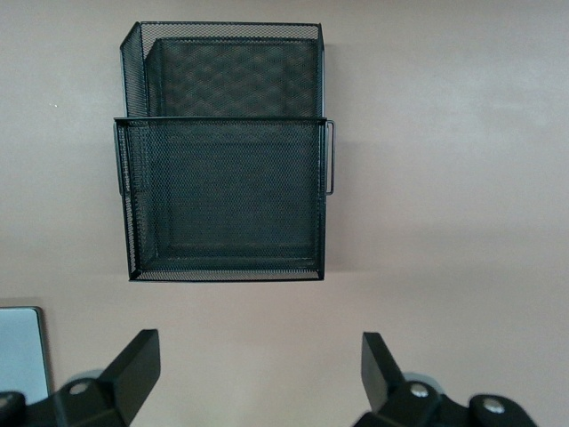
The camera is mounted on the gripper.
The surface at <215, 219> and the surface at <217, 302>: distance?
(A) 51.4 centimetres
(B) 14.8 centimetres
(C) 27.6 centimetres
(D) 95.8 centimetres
(B) 14.8 centimetres
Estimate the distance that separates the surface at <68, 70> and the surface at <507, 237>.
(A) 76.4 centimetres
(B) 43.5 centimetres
(A) 76.4 centimetres
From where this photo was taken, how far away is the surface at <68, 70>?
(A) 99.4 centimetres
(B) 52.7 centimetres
(B) 52.7 centimetres
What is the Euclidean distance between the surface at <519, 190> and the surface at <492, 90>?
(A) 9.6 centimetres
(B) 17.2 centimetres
(B) 17.2 centimetres
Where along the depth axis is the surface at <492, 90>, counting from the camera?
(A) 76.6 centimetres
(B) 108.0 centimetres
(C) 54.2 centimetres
(C) 54.2 centimetres
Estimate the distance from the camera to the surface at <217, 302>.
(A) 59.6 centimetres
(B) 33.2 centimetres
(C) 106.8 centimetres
(A) 59.6 centimetres
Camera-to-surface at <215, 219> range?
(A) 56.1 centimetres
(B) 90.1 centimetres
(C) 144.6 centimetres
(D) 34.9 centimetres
(A) 56.1 centimetres
